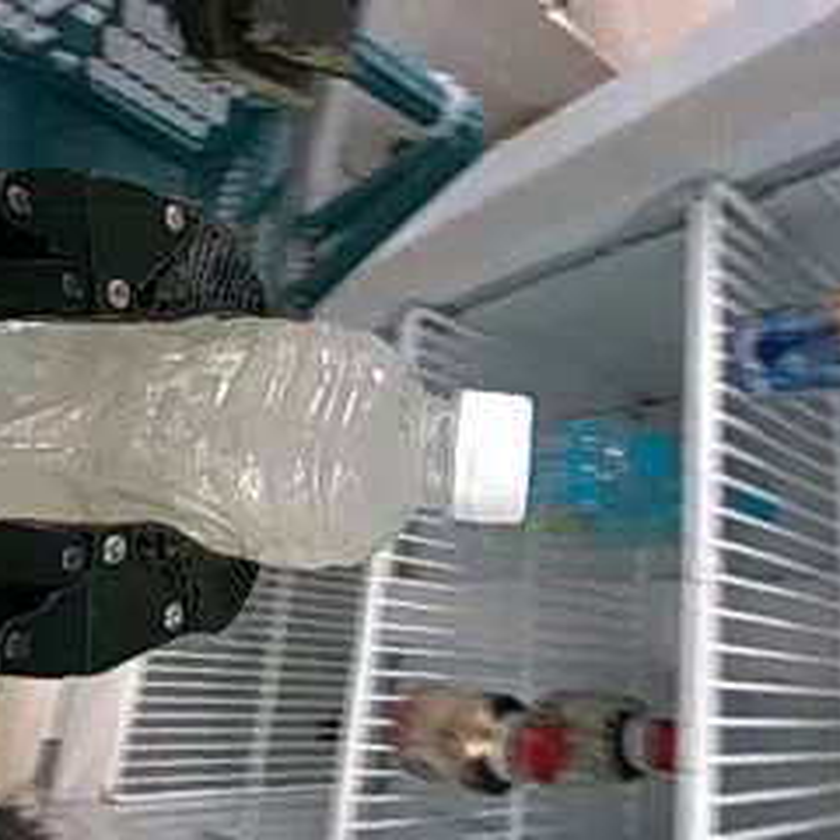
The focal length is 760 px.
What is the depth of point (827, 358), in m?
0.377
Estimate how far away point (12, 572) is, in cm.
11.4
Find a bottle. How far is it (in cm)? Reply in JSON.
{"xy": [246, 428], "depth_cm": 14.5}
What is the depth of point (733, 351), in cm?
41.4
